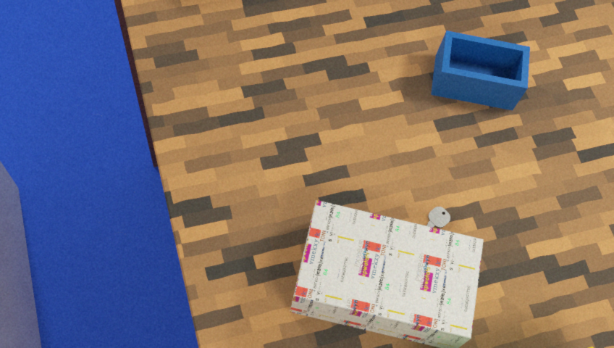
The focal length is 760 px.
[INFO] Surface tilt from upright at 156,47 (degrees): 90 degrees
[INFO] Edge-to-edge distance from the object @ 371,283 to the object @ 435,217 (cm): 0.5cm
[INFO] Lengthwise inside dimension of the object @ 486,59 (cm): 8.7cm
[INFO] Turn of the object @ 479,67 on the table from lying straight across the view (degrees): 10 degrees
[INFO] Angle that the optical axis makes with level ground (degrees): 65 degrees
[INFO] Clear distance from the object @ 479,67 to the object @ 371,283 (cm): 20.0cm
